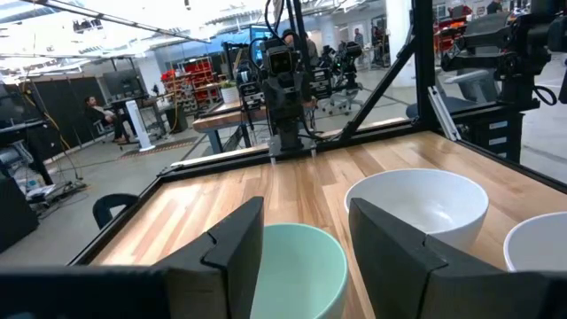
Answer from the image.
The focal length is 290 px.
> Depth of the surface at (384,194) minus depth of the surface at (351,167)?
-0.24 m.
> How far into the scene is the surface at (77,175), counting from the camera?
4.07 m.
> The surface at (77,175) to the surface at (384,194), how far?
4.82 m.
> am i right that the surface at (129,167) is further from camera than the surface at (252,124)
Yes.
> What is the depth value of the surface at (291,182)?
0.62 m.
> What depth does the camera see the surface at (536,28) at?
0.64 m.
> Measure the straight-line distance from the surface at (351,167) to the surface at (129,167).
4.18 m.
